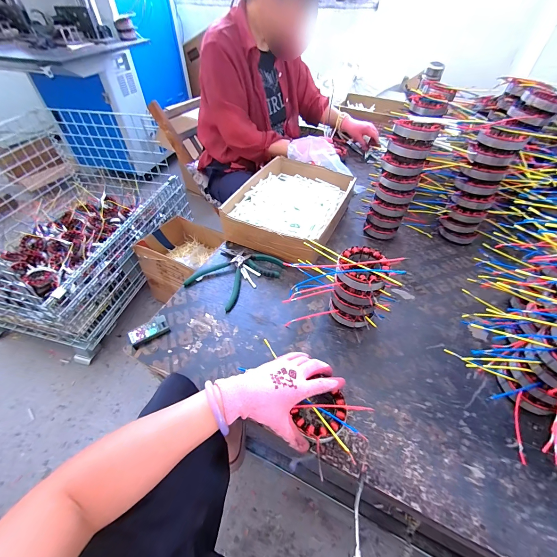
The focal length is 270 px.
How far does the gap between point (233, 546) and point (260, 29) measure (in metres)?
1.433

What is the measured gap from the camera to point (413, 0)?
1.404 m

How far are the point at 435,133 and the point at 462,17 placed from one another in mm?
1530

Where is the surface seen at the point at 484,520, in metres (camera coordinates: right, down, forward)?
(0.255, 0.298, 0.337)

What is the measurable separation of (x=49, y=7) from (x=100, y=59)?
1.555ft

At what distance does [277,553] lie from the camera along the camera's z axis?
2.342ft

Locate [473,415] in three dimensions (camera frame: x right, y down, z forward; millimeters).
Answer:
(300, 211, 419)

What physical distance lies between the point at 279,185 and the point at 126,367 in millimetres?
892

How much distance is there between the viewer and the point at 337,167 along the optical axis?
746mm

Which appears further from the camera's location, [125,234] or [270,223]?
[125,234]

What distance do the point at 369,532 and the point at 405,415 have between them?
55.0 cm

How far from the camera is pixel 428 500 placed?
1.144 feet

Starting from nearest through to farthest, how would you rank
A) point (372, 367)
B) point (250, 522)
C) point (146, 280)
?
point (372, 367)
point (250, 522)
point (146, 280)

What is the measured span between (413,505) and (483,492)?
9.9 centimetres

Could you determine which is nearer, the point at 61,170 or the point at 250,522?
the point at 250,522

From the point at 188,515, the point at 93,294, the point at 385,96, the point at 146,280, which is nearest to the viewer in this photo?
the point at 188,515

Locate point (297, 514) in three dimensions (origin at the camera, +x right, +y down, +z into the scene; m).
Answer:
(0.053, 0.661, 0.763)

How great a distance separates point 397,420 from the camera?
1.362 ft

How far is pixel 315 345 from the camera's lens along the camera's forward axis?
496 mm

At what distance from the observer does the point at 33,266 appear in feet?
3.593

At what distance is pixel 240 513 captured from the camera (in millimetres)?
758

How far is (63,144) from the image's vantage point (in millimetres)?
1303

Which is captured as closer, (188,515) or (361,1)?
(188,515)
